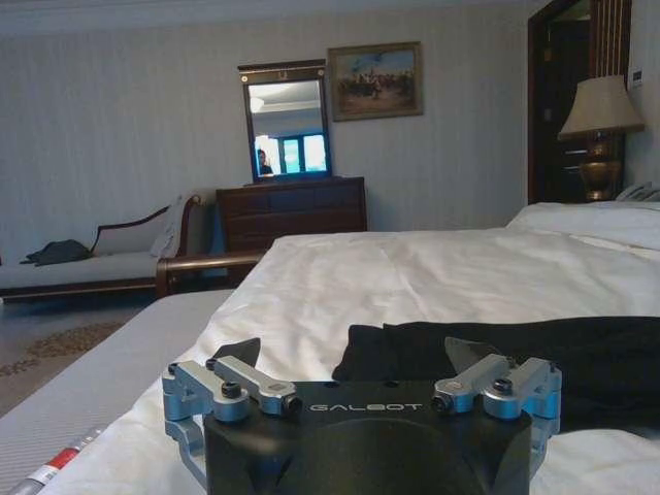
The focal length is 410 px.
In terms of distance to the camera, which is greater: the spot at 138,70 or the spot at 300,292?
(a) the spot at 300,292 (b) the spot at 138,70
b

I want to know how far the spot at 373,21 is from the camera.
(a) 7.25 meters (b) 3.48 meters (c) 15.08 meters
b

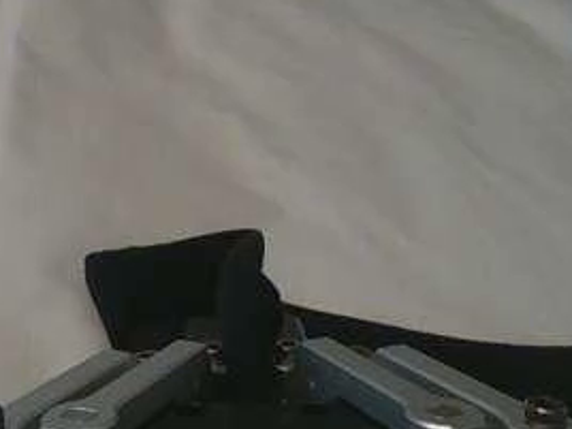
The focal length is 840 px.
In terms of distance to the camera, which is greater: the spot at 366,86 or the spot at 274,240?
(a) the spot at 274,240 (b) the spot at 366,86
b

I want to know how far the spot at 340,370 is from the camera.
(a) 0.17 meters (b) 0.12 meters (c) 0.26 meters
a

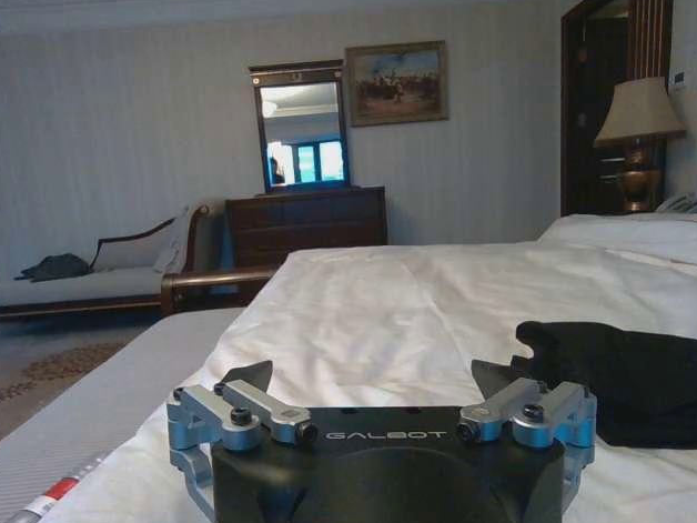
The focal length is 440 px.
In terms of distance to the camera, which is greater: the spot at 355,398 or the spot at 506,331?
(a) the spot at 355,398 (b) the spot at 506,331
b

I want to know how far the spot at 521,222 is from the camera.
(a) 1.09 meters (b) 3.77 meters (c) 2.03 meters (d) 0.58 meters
b

